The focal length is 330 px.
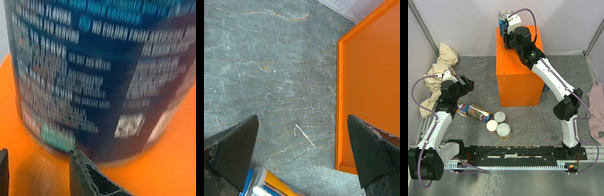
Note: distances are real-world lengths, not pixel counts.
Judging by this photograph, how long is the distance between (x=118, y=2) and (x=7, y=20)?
0.154 feet

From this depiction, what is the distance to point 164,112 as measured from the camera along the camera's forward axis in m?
0.14

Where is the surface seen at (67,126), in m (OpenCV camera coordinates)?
(-0.013, 0.012, 0.136)

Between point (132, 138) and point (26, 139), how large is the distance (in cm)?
5.8

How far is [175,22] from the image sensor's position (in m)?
0.09

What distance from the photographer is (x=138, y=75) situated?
0.348 ft

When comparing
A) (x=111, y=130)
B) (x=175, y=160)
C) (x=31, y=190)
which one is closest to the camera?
(x=111, y=130)

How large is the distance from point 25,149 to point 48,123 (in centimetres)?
3.3

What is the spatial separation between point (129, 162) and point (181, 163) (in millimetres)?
27

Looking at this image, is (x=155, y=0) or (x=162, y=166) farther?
(x=162, y=166)

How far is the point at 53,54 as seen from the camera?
0.344ft

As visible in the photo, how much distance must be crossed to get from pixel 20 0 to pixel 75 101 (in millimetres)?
40

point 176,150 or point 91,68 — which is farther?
point 176,150

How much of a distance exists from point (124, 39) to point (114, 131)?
0.163 feet

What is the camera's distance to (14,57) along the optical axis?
126 mm

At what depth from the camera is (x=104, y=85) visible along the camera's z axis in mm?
110

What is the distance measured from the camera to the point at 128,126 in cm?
13.2

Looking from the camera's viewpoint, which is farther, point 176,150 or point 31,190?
point 176,150

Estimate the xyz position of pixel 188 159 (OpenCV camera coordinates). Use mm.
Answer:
(46, 32, 178)

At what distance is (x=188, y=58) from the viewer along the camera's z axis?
0.11 meters

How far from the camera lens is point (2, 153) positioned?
0.439ft

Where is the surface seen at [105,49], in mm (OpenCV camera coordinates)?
(2, -14, 97)

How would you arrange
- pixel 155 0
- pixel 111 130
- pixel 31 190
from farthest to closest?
pixel 31 190 > pixel 111 130 > pixel 155 0
